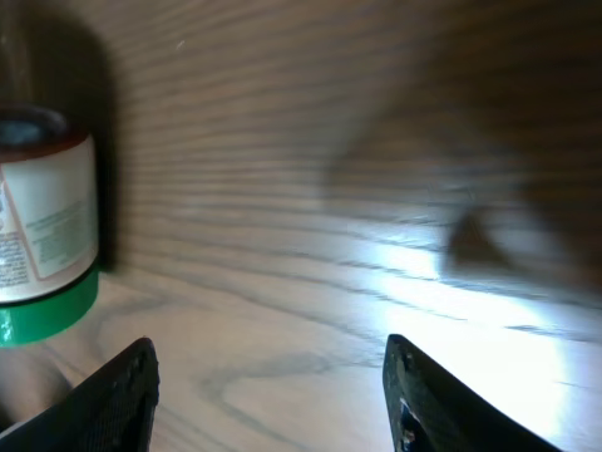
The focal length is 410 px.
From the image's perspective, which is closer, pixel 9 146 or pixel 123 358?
pixel 123 358

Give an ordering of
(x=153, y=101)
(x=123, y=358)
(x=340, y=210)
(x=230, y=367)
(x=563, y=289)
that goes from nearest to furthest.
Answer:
(x=123, y=358), (x=563, y=289), (x=340, y=210), (x=153, y=101), (x=230, y=367)

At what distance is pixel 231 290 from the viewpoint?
0.516 feet

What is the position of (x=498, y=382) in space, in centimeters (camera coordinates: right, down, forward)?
(5.4, 4.3, 11.6)

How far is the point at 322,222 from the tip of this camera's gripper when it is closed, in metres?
0.051

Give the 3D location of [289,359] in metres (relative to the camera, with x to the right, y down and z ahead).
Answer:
(-0.005, 0.051, 0.154)

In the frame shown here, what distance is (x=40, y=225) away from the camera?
141 mm

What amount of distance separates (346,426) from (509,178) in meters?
0.104

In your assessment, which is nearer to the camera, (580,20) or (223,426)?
(580,20)

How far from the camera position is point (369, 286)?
127 millimetres

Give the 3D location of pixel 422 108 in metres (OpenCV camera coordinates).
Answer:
(0.029, -0.029, 0.103)

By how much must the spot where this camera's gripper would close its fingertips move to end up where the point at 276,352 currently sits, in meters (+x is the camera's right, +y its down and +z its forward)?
(-0.001, 0.014, 0.062)

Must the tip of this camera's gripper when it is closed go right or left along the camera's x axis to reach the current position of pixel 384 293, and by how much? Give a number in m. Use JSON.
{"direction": "right", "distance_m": 0.034}

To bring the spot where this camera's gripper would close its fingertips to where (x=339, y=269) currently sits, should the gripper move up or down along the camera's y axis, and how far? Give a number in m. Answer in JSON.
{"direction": "up", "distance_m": 0.021}

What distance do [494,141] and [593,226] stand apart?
28 mm

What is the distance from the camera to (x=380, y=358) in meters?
0.133

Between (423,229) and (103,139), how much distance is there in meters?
0.135

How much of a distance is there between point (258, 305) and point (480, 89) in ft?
0.332

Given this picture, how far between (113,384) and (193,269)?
0.099m

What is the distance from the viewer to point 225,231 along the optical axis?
0.489 feet

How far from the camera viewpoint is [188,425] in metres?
0.207

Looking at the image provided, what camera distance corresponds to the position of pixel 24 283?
0.145 meters

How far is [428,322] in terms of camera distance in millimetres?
121

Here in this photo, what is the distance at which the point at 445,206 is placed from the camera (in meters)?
0.108

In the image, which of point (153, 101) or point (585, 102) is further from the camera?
point (153, 101)

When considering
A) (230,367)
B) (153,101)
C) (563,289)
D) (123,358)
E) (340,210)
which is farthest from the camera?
(230,367)

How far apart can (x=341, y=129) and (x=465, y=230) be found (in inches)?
1.65
